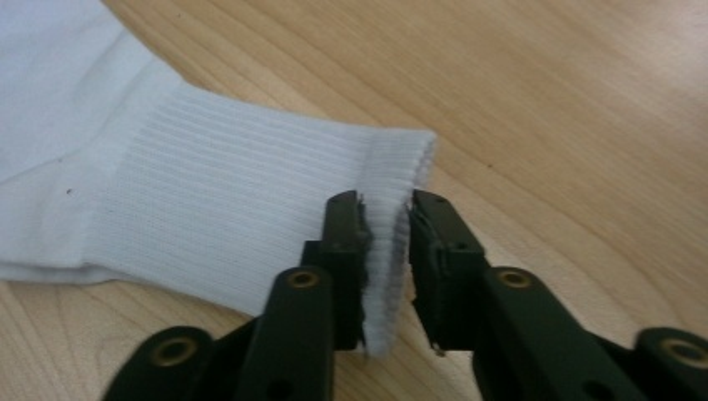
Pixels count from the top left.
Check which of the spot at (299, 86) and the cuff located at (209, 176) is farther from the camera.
the spot at (299, 86)
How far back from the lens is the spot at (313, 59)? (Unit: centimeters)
15.6 centimeters
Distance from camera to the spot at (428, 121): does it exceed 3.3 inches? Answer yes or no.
yes
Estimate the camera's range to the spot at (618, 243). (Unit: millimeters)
125 millimeters
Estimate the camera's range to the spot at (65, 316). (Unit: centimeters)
12.2 centimeters
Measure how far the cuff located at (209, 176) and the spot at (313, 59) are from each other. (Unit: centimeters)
7.1 centimeters
